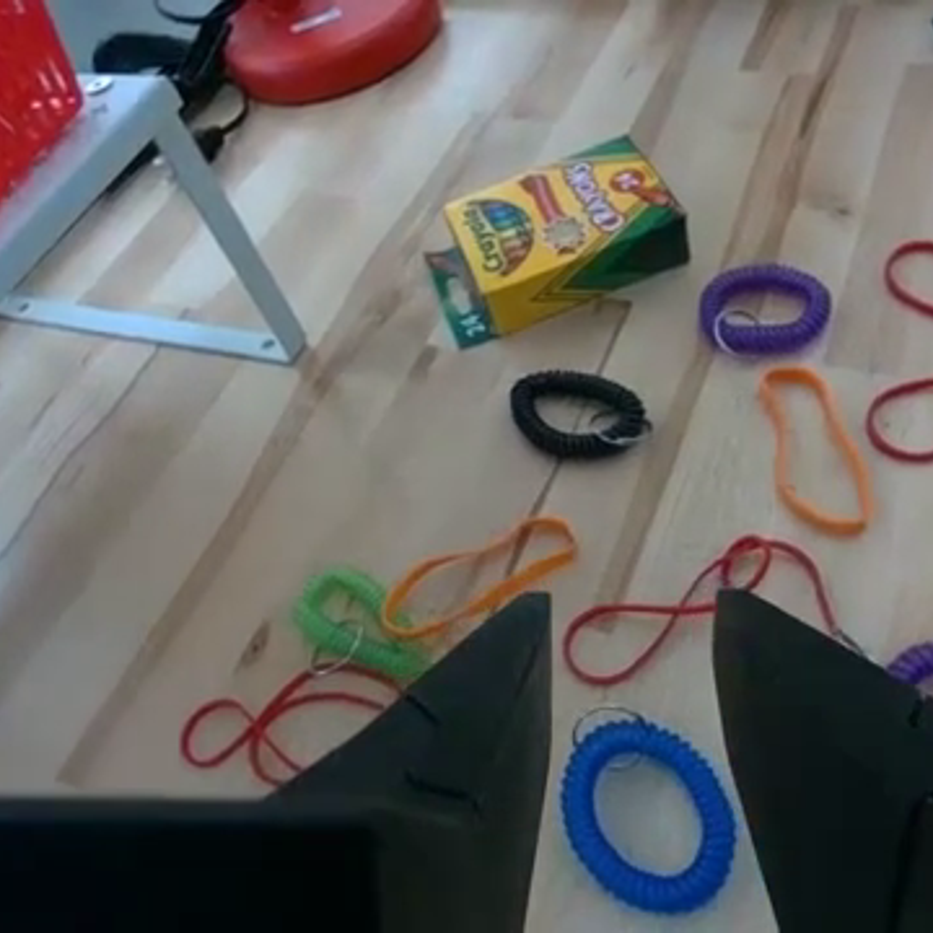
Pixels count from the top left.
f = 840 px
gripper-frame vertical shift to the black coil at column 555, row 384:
down by 3.0 cm
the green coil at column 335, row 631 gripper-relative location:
left by 9.2 cm, down by 10.2 cm and forward by 17.0 cm
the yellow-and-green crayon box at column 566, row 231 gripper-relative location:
left by 0.8 cm, up by 2.9 cm and forward by 29.2 cm
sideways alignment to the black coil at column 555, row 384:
left by 1.3 cm
